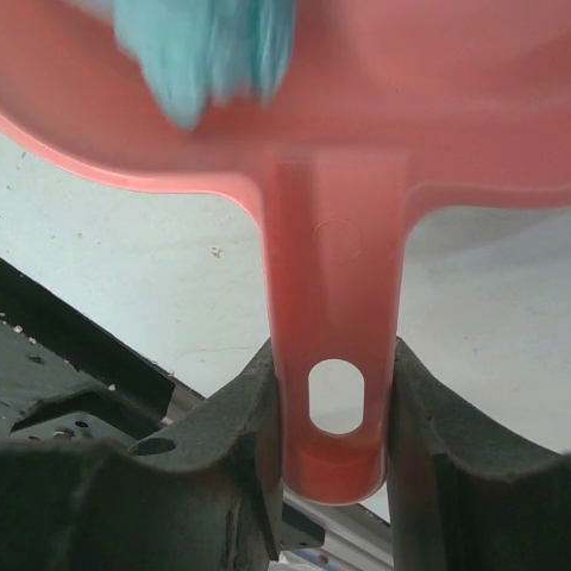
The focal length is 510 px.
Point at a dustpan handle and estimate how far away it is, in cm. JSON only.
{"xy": [333, 193], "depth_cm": 9.5}
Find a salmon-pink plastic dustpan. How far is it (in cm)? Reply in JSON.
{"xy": [501, 104], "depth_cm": 10.9}
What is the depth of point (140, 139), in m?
0.100
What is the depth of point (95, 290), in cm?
18.6
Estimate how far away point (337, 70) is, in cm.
10.9
